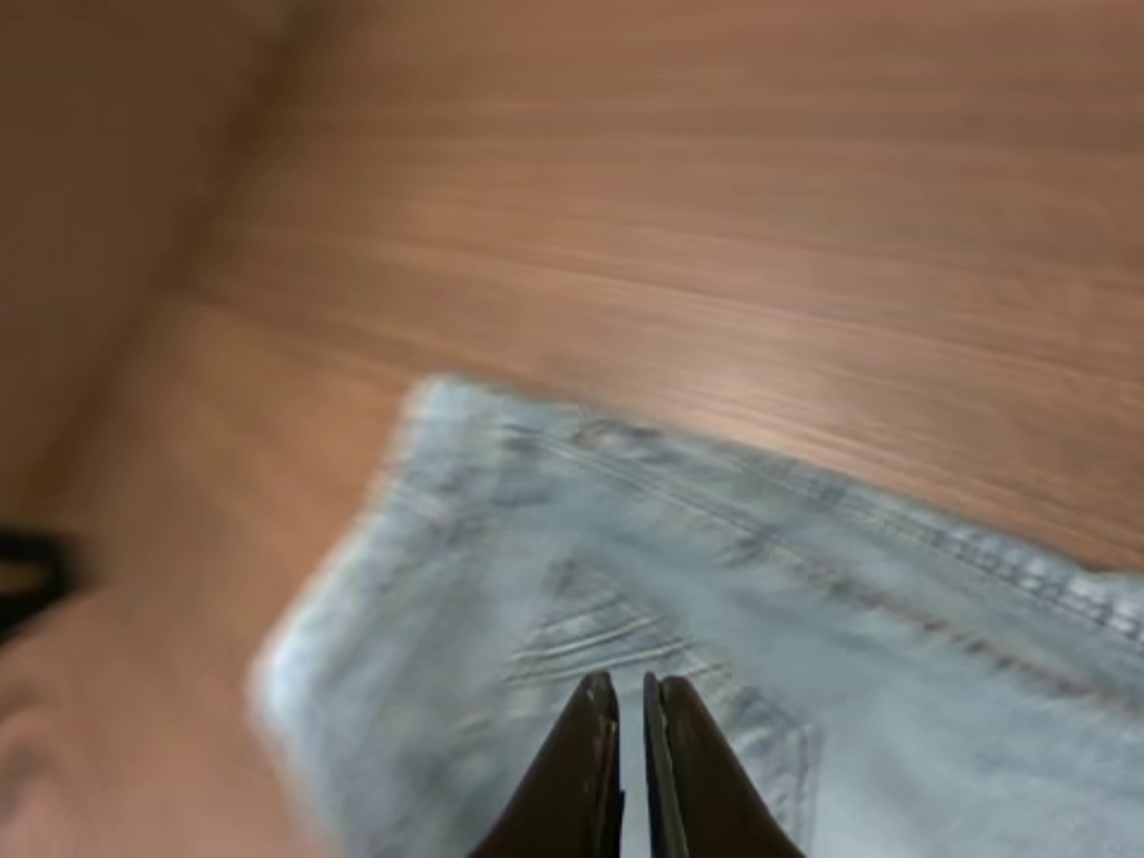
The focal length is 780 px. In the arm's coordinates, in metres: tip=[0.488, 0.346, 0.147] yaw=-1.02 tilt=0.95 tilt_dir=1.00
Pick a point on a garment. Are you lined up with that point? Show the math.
Garment: pixel (980, 701)
Where the gripper would land, going straight down: (935, 733)
Error right in the picture ~ 0.012 m
Error up in the picture ~ 0.009 m
Picture right, in the arm's axes = (cos(yaw), sin(yaw)) = (cos(-1.02), sin(-1.02)) = (0.523, -0.852)
Picture up, in the arm's axes = (-sin(yaw), cos(yaw)) = (0.852, 0.523)
Move = error right * picture right + error up * picture up = 0.012 * (0.523, -0.852) + 0.009 * (0.852, 0.523) = (0.014, -0.006) m
New position = tip + move = (0.488, 0.346) + (0.014, -0.006) = (0.502, 0.340) m
Length of the move = sqrt(0.014**2 + (-0.006)**2) = 0.015 m
Lined up (within 0.02 m)? 0.015 < 0.02, so yes
